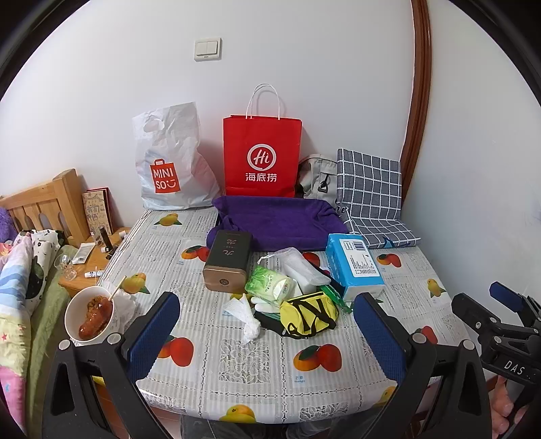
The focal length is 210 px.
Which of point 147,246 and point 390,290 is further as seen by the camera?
point 147,246

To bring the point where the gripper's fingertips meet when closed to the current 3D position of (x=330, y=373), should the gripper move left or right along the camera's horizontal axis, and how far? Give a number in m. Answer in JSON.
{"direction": "right", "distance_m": 0.104}

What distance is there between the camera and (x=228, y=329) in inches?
13.01

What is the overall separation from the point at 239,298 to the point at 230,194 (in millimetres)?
385

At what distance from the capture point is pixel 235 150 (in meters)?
0.58

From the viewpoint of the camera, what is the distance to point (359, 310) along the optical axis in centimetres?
10.0

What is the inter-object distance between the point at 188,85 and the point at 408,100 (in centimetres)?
84.3

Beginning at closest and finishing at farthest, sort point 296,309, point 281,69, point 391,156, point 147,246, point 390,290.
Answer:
point 296,309, point 390,290, point 147,246, point 281,69, point 391,156

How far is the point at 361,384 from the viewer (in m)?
0.25

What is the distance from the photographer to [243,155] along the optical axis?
587mm

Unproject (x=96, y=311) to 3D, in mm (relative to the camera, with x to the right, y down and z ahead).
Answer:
(-296, 134, 251)

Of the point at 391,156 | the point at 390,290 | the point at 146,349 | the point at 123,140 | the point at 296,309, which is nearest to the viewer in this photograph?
the point at 146,349

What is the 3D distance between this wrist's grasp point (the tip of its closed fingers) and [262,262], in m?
0.34

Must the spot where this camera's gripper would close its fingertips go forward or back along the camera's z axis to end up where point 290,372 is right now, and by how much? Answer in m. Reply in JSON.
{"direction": "forward", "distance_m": 0.145}

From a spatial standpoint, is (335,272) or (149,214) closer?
(335,272)

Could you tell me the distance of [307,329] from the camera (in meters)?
0.31

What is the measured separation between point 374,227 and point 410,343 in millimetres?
601

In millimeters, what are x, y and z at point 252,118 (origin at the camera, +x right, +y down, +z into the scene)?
(-43, -351, 556)

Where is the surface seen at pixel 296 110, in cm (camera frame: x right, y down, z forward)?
(9.9, -42.5, 61.7)

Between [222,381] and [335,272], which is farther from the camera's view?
[335,272]

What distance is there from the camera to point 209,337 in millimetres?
314

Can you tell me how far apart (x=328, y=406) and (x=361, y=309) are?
0.26 metres

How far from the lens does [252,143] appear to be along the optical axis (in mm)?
565

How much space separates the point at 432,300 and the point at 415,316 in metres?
0.09

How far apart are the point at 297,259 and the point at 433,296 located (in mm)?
386

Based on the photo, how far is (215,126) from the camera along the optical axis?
0.63 meters

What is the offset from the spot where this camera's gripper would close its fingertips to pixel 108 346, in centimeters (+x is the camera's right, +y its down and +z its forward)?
(-6.2, 0.9, -7.6)
